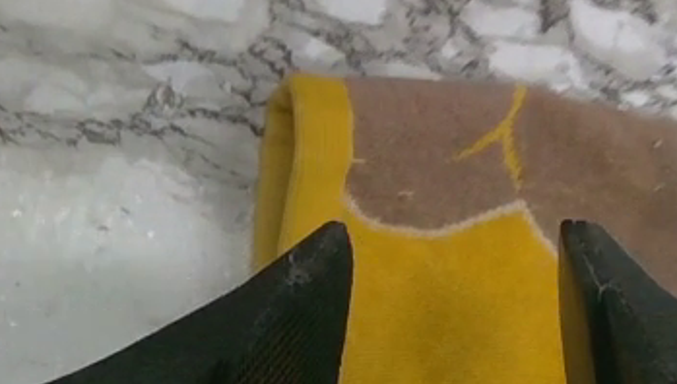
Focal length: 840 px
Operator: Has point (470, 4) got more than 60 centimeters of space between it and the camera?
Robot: No
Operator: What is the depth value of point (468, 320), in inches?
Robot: Approx. 9.2 inches
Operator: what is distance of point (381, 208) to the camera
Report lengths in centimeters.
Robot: Approx. 22.1 centimeters
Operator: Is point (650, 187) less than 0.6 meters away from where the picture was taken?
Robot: Yes
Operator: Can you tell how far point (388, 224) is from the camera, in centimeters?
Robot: Approx. 22.3 centimeters
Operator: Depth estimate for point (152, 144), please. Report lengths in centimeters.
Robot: Approx. 23.1 centimeters
